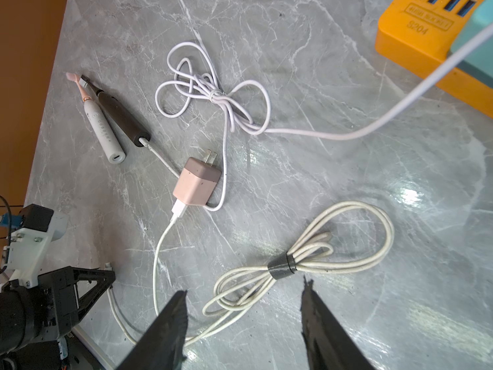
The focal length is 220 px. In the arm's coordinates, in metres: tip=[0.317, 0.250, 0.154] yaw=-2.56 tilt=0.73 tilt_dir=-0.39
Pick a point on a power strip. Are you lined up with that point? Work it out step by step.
Power strip: pixel (415, 26)
Where the gripper would land if it went straight down: (307, 250)
Error right in the image ≈ 0.090 m
Error up in the image ≈ 0.167 m
Image right, in the arm's axes = (cos(yaw), sin(yaw)) = (cos(-2.56), sin(-2.56)) = (-0.836, -0.549)
Image up, in the arm's axes = (-sin(yaw), cos(yaw)) = (0.549, -0.836)
Move = error right × image right + error up × image up = 0.090 × (-0.836, -0.549) + 0.167 × (0.549, -0.836) = (0.016, -0.189) m
New position = tip + move = (0.317, 0.250) + (0.016, -0.189) = (0.333, 0.061) m
Distance to move = √(0.016² + (-0.189)²) = 0.190 m
Lined up (within 0.02 m)? 0.190 ≥ 0.02, so no
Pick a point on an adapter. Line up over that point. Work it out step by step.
Adapter: pixel (198, 184)
Where the gripper would land if it went straight down: (307, 250)
Error right in the image ≈ -0.114 m
Error up in the image ≈ 0.059 m
Image right, in the arm's axes = (cos(yaw), sin(yaw)) = (cos(-2.56), sin(-2.56)) = (-0.836, -0.549)
Image up, in the arm's axes = (-sin(yaw), cos(yaw)) = (0.549, -0.836)
Move = error right × image right + error up × image up = -0.114 × (-0.836, -0.549) + 0.059 × (0.549, -0.836) = (0.128, 0.013) m
New position = tip + move = (0.317, 0.250) + (0.128, 0.013) = (0.445, 0.263) m
Distance to move = √(0.128² + 0.013²) = 0.129 m
Lined up to begin with (within 0.02 m)? 0.129 ≥ 0.02, so no
